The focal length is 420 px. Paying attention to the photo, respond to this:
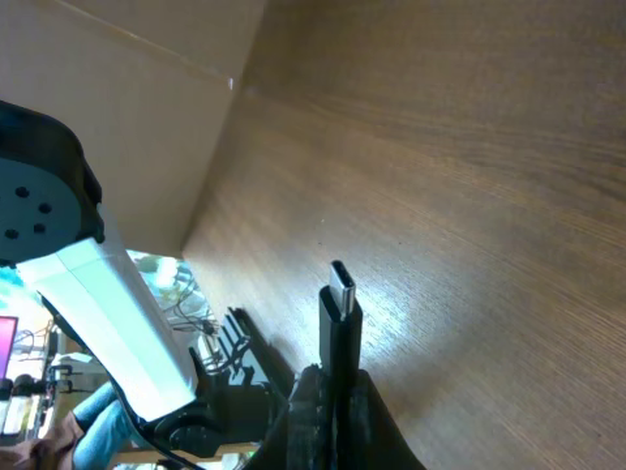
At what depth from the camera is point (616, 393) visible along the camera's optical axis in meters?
0.24

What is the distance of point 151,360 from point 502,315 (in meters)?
0.28

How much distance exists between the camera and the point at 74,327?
1.009ft

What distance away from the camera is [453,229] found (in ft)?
1.21

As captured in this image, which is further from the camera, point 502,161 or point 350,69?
point 350,69

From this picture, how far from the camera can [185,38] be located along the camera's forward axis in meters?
0.81

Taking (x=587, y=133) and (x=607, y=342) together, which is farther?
(x=587, y=133)

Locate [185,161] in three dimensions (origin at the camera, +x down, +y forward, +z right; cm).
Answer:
(-15.3, 89.7, -26.1)

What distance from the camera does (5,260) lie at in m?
0.26

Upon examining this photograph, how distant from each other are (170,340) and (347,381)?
0.30 metres

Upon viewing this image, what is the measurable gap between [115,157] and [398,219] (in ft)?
2.09

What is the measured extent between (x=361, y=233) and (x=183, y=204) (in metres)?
0.57

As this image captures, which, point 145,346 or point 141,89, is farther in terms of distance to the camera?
point 141,89

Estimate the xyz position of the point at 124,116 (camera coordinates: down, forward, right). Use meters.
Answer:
(-0.222, 0.819, -0.352)

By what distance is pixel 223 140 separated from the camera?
88.9 cm

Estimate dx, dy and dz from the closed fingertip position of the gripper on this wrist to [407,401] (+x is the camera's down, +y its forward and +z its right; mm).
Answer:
(113, 276, 78)

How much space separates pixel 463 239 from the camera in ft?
1.17

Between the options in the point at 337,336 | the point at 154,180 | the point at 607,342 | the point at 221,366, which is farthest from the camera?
the point at 154,180

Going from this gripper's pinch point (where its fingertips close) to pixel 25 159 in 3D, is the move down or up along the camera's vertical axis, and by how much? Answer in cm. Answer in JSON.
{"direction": "up", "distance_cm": 7.5}

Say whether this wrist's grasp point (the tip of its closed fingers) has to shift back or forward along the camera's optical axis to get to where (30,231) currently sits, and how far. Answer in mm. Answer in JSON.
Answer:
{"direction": "forward", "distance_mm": 154}

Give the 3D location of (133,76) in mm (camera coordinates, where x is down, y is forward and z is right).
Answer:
(-291, 799, -328)

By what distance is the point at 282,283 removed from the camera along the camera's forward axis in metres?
0.59

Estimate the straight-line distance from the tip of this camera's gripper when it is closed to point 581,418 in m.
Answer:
0.24

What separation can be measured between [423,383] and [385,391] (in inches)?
1.84

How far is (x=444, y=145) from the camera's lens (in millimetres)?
397

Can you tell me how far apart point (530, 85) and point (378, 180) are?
179 mm

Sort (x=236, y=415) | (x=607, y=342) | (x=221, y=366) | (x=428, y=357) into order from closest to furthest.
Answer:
(x=607, y=342), (x=428, y=357), (x=236, y=415), (x=221, y=366)
